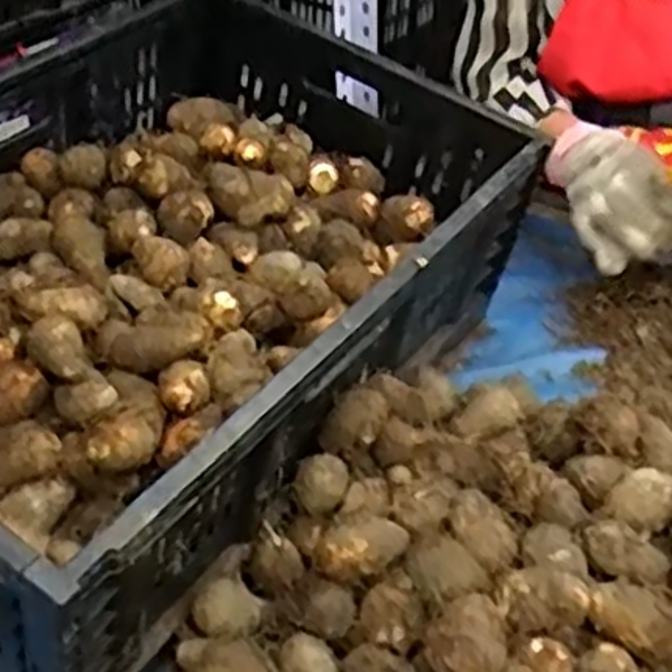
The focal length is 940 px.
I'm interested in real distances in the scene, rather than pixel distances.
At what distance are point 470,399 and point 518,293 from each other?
25.5 centimetres

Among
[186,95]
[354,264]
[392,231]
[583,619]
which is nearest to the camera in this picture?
[583,619]

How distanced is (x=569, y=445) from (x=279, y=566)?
239 mm

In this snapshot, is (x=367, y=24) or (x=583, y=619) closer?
(x=583, y=619)

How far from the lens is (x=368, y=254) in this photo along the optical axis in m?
0.901

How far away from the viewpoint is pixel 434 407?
802 millimetres

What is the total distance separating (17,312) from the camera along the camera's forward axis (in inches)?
26.94

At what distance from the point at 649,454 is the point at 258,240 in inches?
14.04

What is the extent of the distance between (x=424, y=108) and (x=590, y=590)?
470 mm

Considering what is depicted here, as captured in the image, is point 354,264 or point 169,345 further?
point 354,264

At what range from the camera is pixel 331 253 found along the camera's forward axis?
84.0 cm

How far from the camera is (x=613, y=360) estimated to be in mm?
963

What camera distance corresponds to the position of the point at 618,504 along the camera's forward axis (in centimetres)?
67.4

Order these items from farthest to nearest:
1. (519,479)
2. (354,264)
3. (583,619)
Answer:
(354,264)
(519,479)
(583,619)

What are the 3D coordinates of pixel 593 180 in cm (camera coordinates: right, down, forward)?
(24.2, -14.8, 92.5)

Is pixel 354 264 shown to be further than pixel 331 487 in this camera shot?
Yes

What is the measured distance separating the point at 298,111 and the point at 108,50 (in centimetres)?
21.0

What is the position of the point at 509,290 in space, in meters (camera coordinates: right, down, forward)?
(0.180, -0.048, 1.017)

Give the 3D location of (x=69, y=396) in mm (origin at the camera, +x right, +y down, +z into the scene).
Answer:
(-184, 42, 638)

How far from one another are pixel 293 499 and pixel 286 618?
0.100 meters

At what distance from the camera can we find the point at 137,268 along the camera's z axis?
788mm

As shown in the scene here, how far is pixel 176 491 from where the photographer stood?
526 mm

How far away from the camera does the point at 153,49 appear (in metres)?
0.941
